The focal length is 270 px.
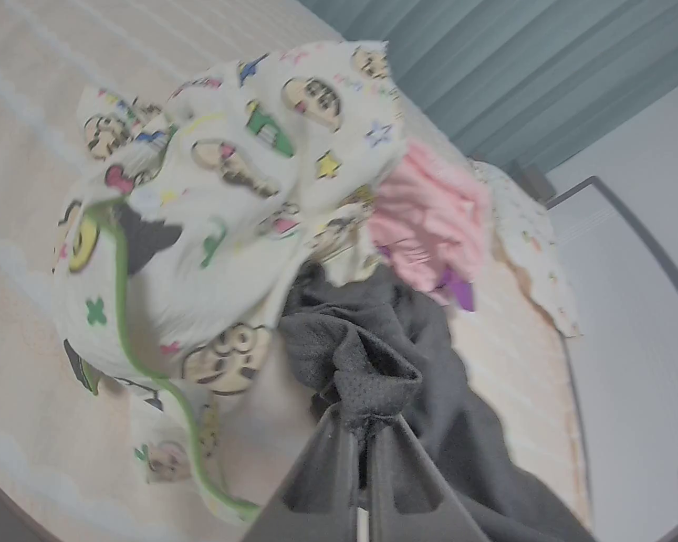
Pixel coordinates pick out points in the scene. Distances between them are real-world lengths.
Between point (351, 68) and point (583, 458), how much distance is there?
91.1 cm

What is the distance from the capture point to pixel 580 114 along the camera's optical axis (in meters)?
0.973

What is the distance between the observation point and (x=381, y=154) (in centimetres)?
21.4

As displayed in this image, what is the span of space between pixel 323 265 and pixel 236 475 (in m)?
0.138

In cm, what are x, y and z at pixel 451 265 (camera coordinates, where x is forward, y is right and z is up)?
(28.0, 12.1, 0.6)

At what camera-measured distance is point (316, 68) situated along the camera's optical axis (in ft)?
0.626

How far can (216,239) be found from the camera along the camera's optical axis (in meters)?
0.119

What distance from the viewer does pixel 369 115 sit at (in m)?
0.212

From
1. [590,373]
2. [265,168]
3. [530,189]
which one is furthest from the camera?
[530,189]

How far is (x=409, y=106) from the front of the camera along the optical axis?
846 mm

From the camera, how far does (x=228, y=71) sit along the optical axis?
0.687ft

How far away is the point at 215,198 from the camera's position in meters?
0.122

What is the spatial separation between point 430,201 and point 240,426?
0.785 feet

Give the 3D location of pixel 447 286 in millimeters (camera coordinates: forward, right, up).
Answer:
(301, 125, -18)

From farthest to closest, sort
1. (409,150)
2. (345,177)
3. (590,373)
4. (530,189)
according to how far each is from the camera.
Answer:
(530,189)
(590,373)
(409,150)
(345,177)

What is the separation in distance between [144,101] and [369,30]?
53.11 inches

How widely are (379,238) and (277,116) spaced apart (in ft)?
0.527

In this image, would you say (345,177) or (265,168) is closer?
(265,168)

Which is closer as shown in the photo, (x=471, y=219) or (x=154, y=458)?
(x=154, y=458)

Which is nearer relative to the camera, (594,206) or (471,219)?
(471,219)

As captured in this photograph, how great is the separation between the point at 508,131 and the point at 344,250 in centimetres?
153.3

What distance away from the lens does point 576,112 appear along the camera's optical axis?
97.4cm

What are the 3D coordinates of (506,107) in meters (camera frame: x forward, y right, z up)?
(1.106, 0.843, 0.838)
